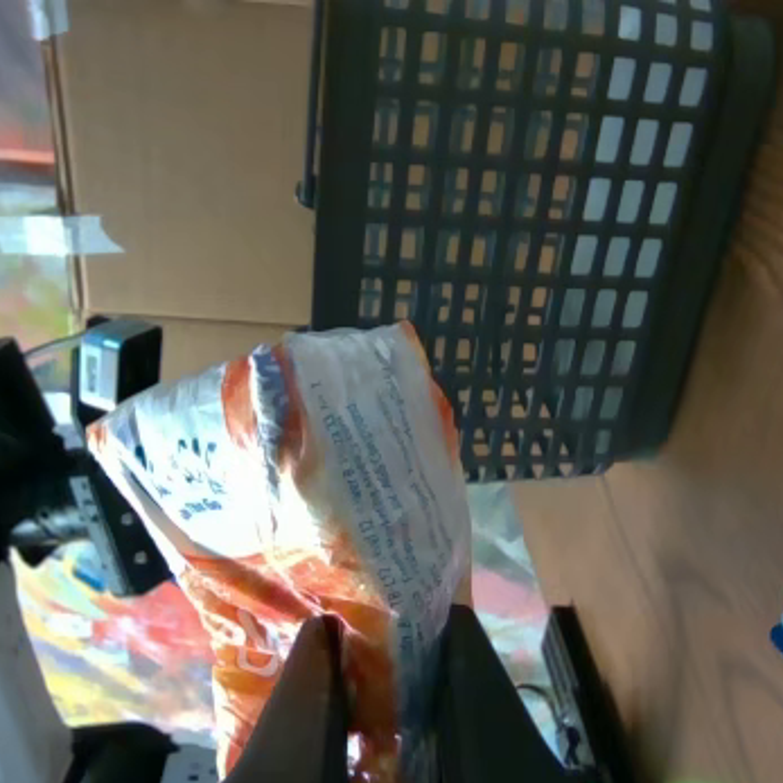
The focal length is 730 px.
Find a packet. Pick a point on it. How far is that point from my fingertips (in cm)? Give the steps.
Where the fingertips would meet: pixel (371, 671), depth: about 9.5 cm
Packet: pixel (292, 452), depth: about 7.7 cm
Ahead = object depth - fingertip depth = 7.7 - 9.5 = -1.8 cm
Right of the fingertips: about -0.8 cm
Down from the fingertips: about -3.0 cm
Total distance = sqrt(ahead^2 + right^2 + down^2) = sqrt((-1.8)^2 + (-0.8)^2 + (-3.0)^2) = 3.6 cm
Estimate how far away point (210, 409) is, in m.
0.081
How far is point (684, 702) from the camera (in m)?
0.500
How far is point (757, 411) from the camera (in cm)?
43.5
